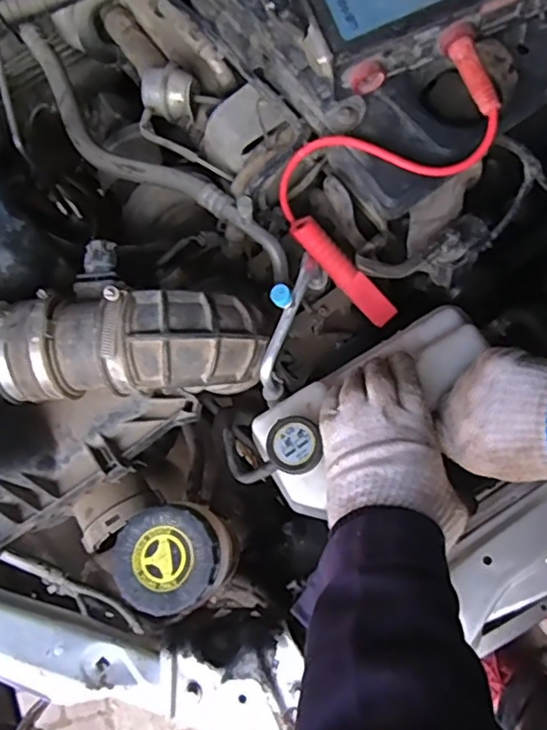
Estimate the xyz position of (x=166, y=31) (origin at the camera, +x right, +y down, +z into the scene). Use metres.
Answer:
(-0.126, -0.394, 0.715)

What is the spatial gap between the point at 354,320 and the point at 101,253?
0.892ft

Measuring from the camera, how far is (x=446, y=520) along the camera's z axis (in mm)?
457

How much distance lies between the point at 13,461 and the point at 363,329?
14.36 inches

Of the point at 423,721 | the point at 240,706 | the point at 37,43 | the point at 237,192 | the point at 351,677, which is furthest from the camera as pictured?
the point at 37,43

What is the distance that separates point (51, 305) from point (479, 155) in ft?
1.316

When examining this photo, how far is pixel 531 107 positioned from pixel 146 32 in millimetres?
480

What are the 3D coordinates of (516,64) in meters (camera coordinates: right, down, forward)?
(0.227, -0.281, 0.554)

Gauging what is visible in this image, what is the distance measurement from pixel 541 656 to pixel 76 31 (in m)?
1.373

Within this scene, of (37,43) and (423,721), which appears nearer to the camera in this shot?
(423,721)

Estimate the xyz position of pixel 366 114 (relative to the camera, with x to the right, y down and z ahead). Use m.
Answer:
(0.088, -0.237, 0.566)

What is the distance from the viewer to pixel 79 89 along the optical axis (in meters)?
0.915

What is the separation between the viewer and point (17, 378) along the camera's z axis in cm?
51.7

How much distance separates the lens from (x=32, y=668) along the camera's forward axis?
1.595 feet

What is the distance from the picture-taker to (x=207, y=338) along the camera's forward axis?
19.78 inches

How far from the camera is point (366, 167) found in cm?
55.4

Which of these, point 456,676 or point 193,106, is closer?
point 456,676

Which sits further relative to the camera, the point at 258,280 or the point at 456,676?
the point at 258,280

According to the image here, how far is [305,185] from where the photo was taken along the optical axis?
25.62 inches

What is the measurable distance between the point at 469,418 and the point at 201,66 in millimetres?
500

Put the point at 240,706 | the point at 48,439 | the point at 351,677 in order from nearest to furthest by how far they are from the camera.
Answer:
the point at 351,677 < the point at 240,706 < the point at 48,439

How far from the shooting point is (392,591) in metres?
0.360

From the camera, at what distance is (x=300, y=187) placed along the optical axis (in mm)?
649
